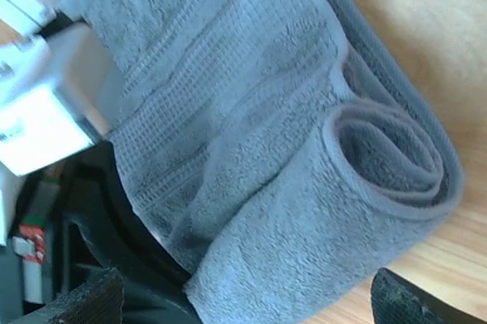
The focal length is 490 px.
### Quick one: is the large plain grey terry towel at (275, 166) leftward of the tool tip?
no

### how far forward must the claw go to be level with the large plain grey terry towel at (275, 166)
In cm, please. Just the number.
8.2

